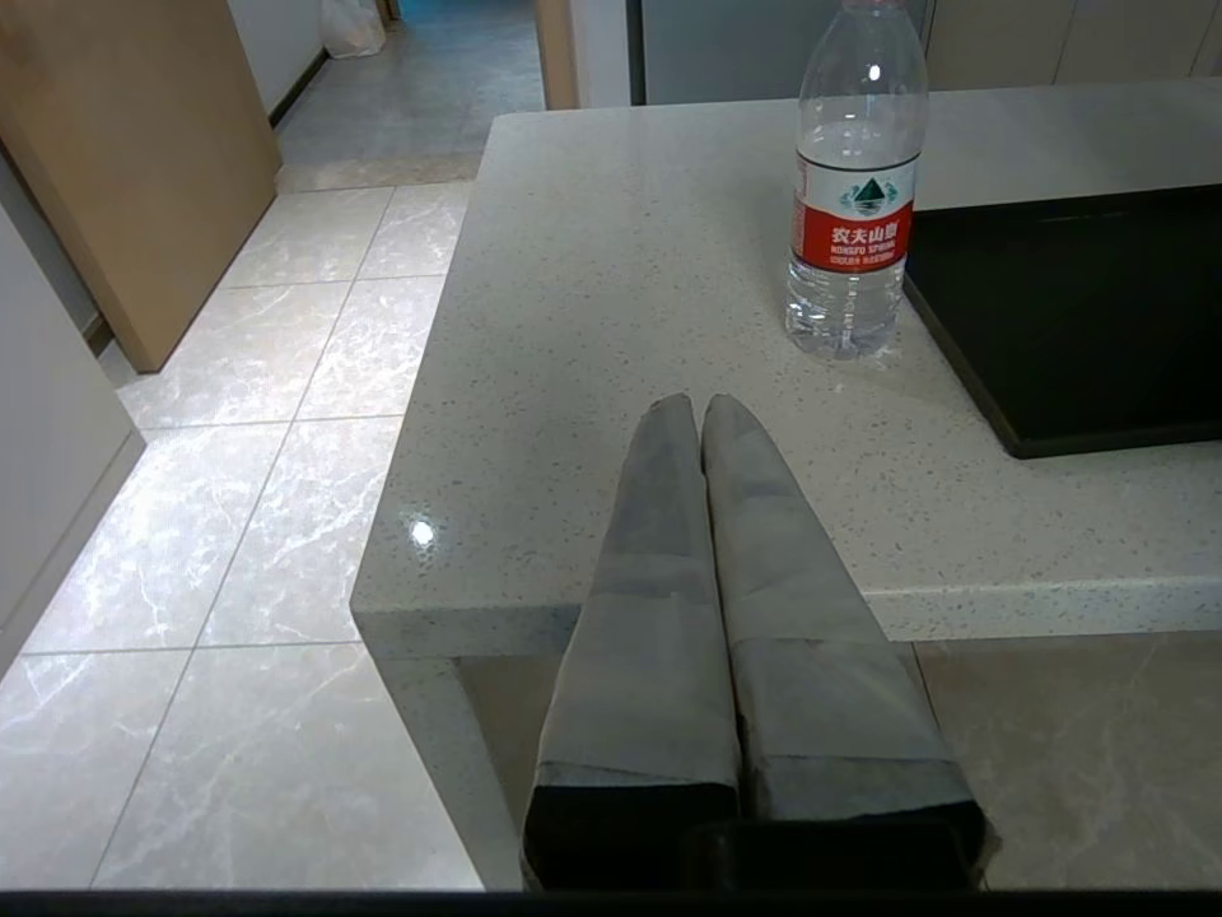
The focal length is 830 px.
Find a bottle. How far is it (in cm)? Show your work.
Location: (859, 135)
Endpoints: (797, 174), (913, 182)
Size in pixels = sqrt((913 - 797)^2 + (182 - 174)^2) = 116 px
Physical size: about 6.0 cm
Depth = focal length * physical size / size in pixels = 830 * 6.0 / 116 = 42.9 cm
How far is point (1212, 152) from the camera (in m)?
0.697
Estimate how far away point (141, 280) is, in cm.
211.8
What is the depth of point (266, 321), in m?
2.356
